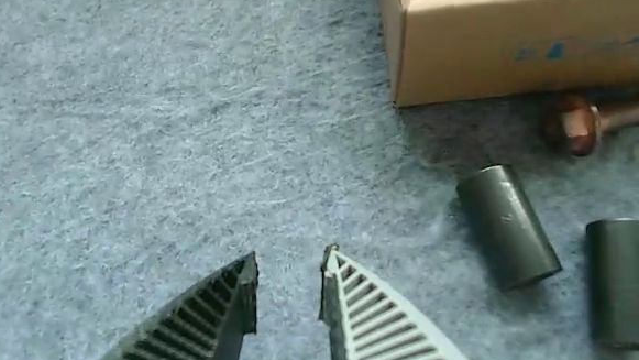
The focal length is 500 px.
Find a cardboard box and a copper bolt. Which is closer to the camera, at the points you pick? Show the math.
Cardboard box: pixel (498, 10), depth ≈ 13.0 cm
Copper bolt: pixel (574, 123), depth ≈ 15.0 cm
Compare the depths: 13.0 < 15.0
Closer to the camera: cardboard box
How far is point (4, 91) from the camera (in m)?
0.216
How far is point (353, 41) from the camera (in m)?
0.193
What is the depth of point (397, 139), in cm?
17.5
